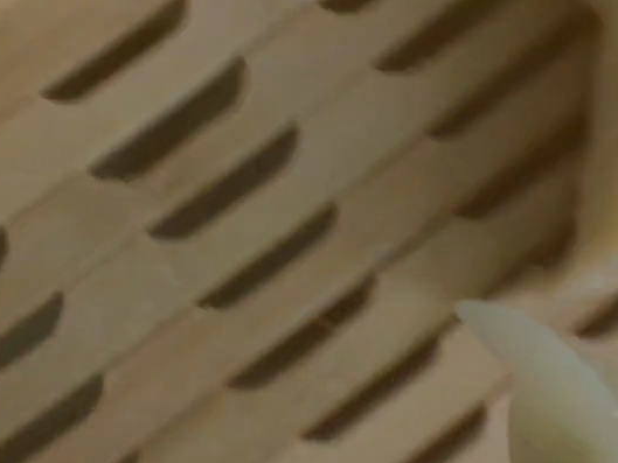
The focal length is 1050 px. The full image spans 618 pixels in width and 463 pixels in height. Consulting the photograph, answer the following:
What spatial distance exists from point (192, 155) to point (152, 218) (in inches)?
0.50

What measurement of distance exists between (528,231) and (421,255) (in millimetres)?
20

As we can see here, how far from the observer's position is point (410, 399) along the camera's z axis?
175mm

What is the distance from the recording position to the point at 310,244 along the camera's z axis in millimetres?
179

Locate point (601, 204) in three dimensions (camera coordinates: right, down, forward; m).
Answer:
(0.048, -0.004, 0.179)

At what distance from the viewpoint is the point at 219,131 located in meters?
0.18

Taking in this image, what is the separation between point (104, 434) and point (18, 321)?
0.02 metres

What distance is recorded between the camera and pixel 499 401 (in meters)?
0.18

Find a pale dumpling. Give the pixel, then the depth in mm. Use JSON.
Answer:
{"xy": [599, 425], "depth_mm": 120}

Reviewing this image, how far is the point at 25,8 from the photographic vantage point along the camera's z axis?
0.17 m

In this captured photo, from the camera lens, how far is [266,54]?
0.18 metres

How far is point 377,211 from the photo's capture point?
181 mm

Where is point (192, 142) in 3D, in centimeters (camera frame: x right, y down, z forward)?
(-2.0, -1.5, 18.0)

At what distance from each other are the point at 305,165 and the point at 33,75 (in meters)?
0.05

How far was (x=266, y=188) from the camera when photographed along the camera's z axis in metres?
0.18
